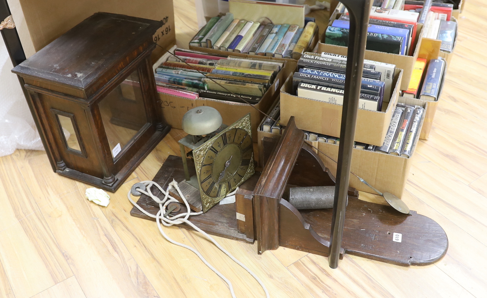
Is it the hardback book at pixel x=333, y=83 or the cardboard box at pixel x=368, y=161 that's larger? The cardboard box
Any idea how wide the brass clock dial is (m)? 0.15 m
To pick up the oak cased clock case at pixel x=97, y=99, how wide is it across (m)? 0.33 m
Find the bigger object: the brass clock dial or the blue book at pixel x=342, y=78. The brass clock dial
